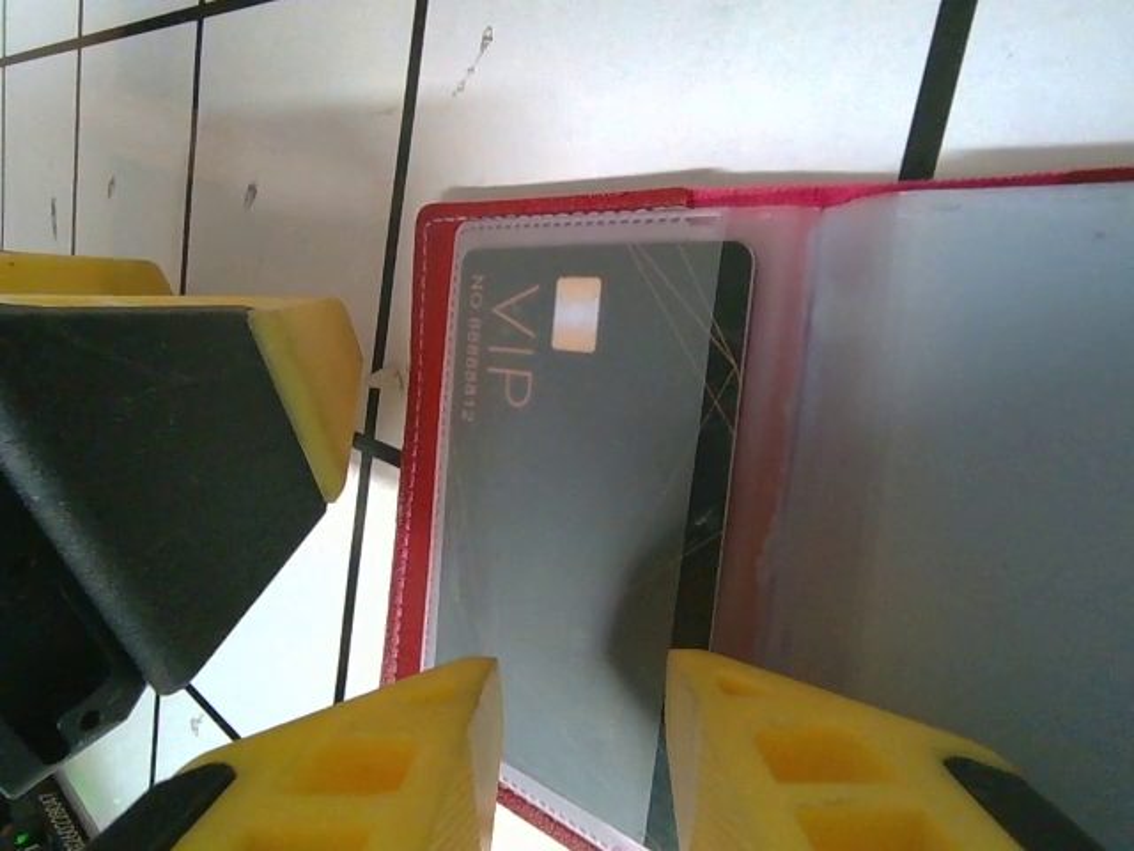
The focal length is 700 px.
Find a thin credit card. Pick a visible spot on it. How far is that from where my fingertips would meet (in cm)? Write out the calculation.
Where the fingertips would meet: pixel (581, 691), depth ≈ 9.3 cm
Thin credit card: pixel (596, 355), depth ≈ 10.3 cm
Ahead = object depth - fingertip depth = 10.3 - 9.3 = 1.0 cm
Right of the fingertips ≈ 0.2 cm
Down from the fingertips ≈ -4.6 cm
Distance = √(ahead² + right² + down²) = √(1.0² + 0.2² + (-4.6)²) = 4.7 cm
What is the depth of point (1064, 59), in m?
0.074
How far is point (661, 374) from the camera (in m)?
0.096
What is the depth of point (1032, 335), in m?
0.075
